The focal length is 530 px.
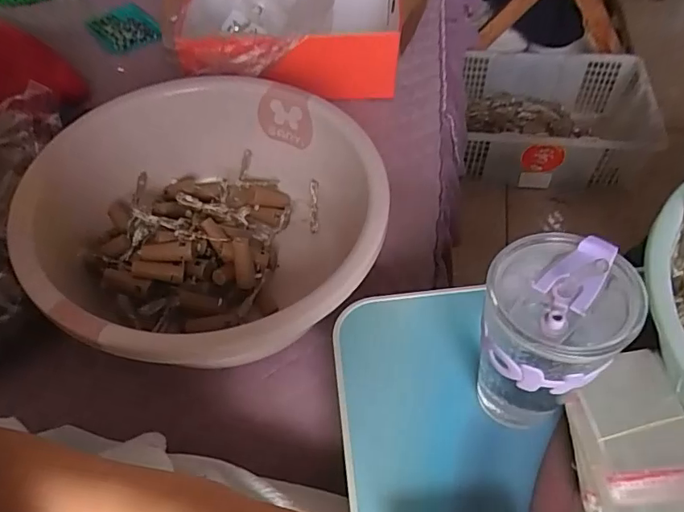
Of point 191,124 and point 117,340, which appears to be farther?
point 191,124

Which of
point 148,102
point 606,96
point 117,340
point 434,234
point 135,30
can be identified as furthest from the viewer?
point 606,96

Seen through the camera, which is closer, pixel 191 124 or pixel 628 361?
pixel 628 361

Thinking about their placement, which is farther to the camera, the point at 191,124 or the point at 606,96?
the point at 606,96

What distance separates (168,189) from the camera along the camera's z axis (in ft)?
2.05

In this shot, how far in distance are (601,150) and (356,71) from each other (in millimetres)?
646

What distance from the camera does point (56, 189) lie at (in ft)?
1.86

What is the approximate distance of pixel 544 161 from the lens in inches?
45.63

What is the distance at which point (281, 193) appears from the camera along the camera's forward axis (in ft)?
2.11

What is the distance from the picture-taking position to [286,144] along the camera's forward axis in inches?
24.04

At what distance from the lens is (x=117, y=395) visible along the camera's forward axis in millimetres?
500

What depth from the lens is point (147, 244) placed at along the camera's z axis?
0.53 m

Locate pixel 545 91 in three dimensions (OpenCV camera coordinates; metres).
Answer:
(0.496, -0.400, 1.338)

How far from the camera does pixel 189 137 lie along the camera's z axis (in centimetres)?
61.5

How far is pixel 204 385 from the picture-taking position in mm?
500

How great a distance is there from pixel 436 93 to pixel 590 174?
0.54 meters

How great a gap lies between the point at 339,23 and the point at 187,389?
62.9 centimetres

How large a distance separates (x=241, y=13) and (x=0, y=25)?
1.105ft

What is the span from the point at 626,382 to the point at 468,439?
126 mm

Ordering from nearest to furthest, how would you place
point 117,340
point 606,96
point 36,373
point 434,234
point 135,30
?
point 117,340
point 36,373
point 434,234
point 135,30
point 606,96

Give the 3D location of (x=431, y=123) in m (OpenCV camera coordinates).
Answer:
(0.123, -0.182, 0.749)

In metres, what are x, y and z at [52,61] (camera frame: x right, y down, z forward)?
(-0.408, -0.273, 0.744)

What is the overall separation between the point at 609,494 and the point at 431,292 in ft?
0.69
